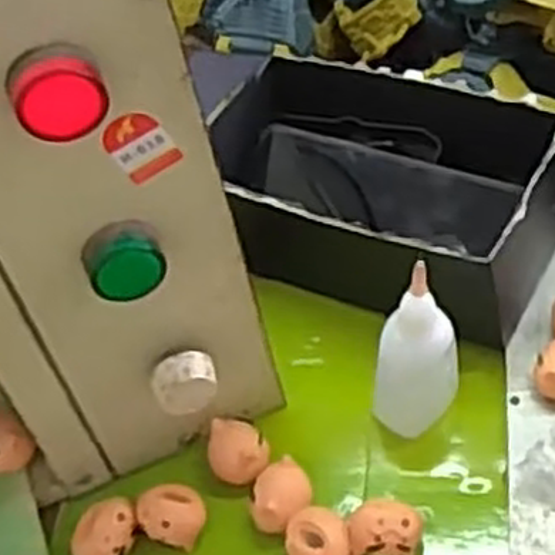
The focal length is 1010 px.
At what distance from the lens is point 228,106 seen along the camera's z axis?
21.98 inches

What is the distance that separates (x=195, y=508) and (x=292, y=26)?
0.279 meters

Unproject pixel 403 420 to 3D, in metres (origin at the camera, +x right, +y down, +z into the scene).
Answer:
(0.059, 0.066, 0.474)

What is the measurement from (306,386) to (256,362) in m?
0.047

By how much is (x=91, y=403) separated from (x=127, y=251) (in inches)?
3.79

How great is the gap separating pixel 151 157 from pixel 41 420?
0.466 feet

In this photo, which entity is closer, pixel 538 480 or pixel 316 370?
pixel 538 480

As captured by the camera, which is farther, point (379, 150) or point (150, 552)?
point (379, 150)

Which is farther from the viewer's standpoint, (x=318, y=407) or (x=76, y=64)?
(x=318, y=407)

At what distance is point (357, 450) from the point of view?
1.634 feet

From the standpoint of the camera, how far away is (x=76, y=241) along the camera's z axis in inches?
15.17

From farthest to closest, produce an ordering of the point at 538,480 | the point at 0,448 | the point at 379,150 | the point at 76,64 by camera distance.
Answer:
the point at 379,150
the point at 0,448
the point at 538,480
the point at 76,64

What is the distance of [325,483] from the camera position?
498mm

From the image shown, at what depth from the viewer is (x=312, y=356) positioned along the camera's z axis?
0.517 metres

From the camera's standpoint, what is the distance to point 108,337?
0.425 metres

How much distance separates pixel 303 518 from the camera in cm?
44.6

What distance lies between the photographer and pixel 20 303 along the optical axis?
397 millimetres

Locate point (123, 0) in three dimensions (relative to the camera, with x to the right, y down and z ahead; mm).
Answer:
(-48, -87, 319)

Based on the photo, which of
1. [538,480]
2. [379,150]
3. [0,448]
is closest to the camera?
[538,480]

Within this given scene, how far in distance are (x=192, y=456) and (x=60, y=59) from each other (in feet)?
0.778

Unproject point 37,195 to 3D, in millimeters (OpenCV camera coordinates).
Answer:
(-82, -29, 366)

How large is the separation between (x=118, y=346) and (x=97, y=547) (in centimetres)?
8.9

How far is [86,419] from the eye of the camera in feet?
1.503
